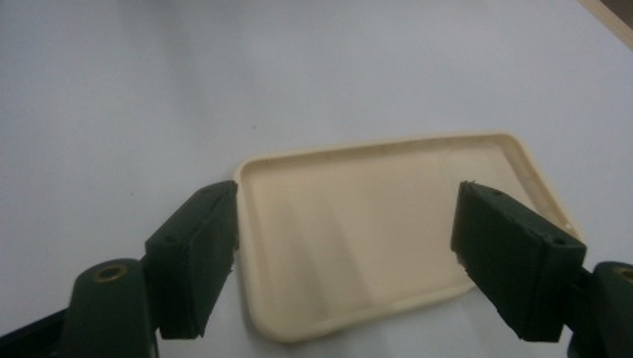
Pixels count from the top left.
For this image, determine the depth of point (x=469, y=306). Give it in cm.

14.9 centimetres

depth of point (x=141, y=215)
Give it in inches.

5.5 inches

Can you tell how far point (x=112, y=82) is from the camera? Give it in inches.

6.7 inches

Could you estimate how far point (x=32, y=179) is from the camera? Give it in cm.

13.8 centimetres

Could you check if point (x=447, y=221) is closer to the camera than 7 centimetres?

no

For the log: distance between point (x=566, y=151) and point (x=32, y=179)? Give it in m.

0.298 metres

